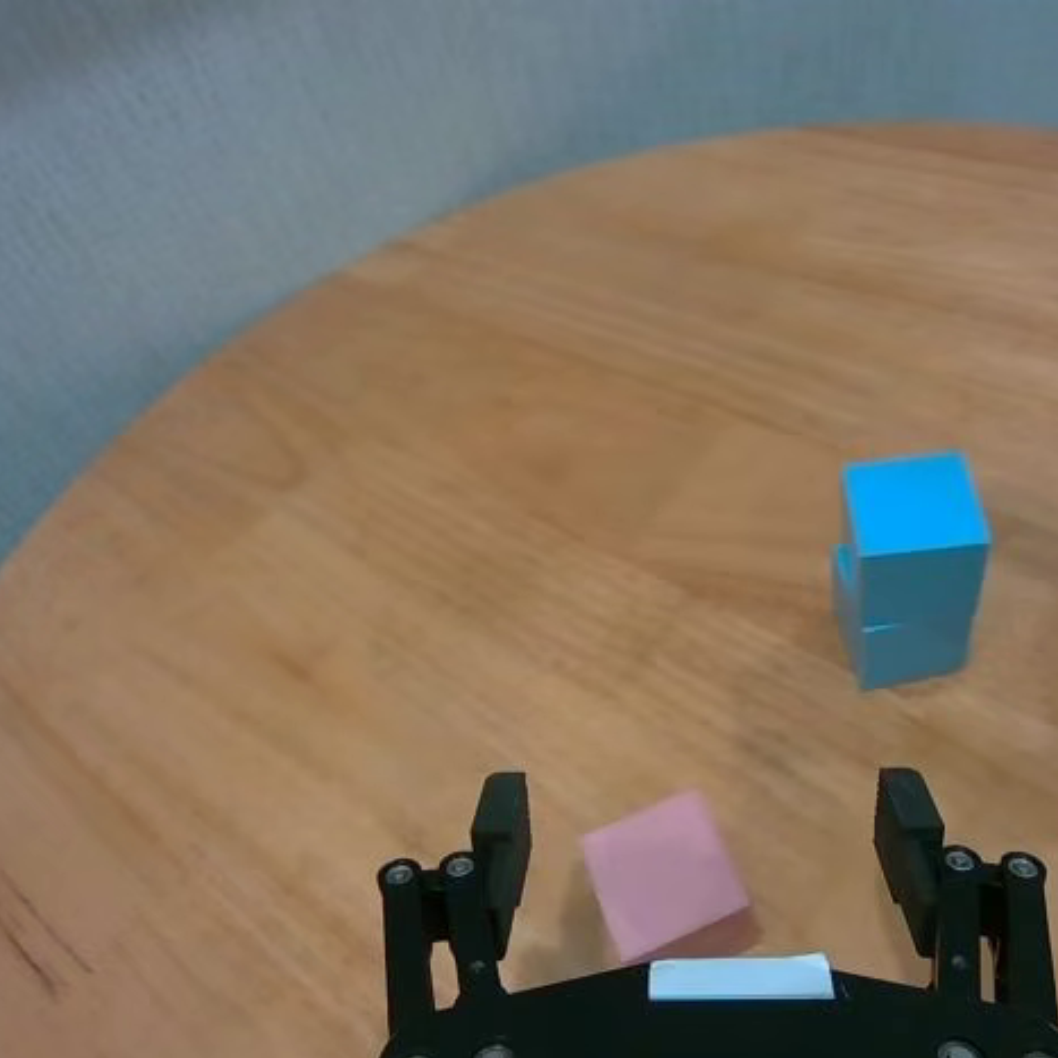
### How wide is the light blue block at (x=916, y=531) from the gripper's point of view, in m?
roughly 0.031m

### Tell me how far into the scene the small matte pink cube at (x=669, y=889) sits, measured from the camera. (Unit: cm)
Approximately 19.5cm.

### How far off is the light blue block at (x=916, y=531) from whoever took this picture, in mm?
About 209mm from the camera.

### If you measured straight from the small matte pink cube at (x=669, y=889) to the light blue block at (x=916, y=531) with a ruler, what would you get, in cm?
Just about 9.9cm.

